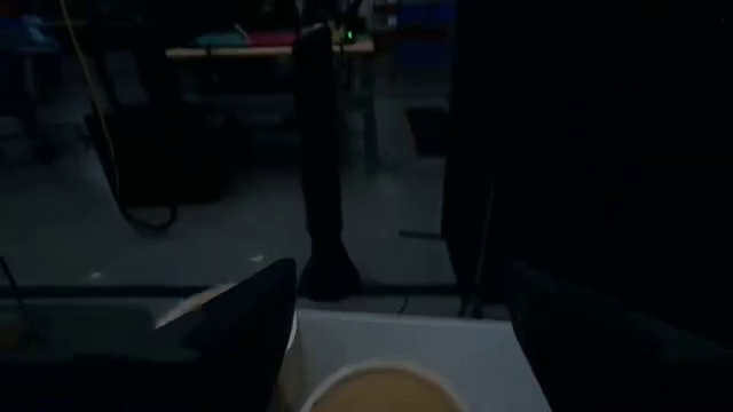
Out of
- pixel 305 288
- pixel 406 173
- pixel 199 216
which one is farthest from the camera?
pixel 406 173

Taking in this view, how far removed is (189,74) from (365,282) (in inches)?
72.62

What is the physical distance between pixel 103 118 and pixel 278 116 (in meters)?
1.014

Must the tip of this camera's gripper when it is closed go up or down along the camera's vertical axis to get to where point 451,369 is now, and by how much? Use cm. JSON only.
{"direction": "down", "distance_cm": 6.3}

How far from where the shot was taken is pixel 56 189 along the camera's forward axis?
2613mm

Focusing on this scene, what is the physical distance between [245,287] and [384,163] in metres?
2.818

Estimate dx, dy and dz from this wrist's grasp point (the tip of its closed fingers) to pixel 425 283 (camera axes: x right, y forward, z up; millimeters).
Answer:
(248, 1574, -324)

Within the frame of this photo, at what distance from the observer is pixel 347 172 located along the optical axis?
272.9 centimetres

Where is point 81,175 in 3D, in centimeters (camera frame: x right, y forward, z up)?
(-218.0, 278.6, 24.5)

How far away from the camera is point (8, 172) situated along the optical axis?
2.871m

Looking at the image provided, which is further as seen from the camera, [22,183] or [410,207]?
[22,183]

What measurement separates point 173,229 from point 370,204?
116.1 centimetres

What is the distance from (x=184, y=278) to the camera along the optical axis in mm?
1735

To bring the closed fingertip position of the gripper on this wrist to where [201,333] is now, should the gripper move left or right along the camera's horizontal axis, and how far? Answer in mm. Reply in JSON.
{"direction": "left", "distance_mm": 39}

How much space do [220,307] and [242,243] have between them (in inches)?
79.81

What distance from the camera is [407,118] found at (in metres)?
3.916

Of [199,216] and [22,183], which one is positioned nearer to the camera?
[199,216]

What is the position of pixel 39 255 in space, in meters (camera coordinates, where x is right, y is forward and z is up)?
(-1.739, 1.935, -0.254)

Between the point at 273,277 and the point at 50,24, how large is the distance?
4208 millimetres

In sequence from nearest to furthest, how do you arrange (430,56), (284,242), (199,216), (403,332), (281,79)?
(403,332), (284,242), (199,216), (281,79), (430,56)

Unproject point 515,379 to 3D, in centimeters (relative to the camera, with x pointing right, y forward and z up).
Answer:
(7.3, 18.3, -8.5)

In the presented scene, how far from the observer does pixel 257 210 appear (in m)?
2.286

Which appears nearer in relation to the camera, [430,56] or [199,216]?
[199,216]

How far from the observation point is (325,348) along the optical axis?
0.193m

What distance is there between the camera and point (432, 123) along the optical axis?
3807 millimetres

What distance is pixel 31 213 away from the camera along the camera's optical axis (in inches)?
91.41

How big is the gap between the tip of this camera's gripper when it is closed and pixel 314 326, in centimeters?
10.3
